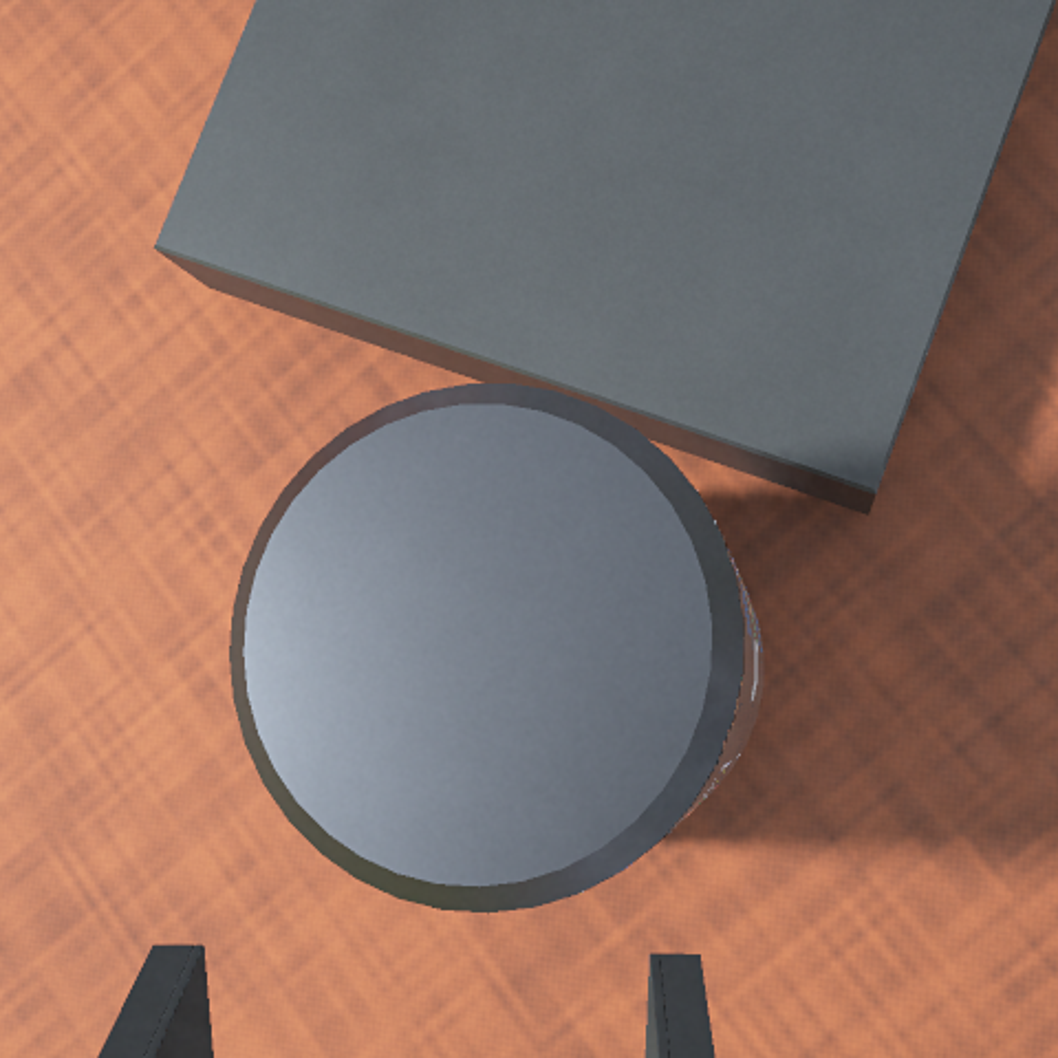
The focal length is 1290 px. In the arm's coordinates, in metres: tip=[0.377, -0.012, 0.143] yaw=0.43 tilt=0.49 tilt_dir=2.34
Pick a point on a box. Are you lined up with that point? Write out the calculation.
Box: pixel (622, 201)
Going straight down, the gripper lands at: (586, 881)
Offset right in the picture ≈ -0.007 m (measured parallel to the ground, though from here the point appears right of the landing spot)
Offset up in the picture ≈ 0.126 m
Picture right, in the arm's axes = (cos(yaw), sin(yaw)) = (cos(0.43), sin(0.43)) = (0.909, 0.417)
Picture up, in the arm's axes = (-sin(yaw), cos(yaw)) = (-0.417, 0.909)
Move = offset right · picture right + offset up · picture up = -0.007 · (0.909, 0.417) + 0.126 · (-0.417, 0.909) = (-0.059, 0.112) m
Target = tip + move = (0.377, -0.012) + (-0.059, 0.112) = (0.318, 0.100) m
Length of the move = √((-0.059)² + 0.112²) = 0.127 m
Lined up (within 0.02 m)? 0.127 ≥ 0.02, so no
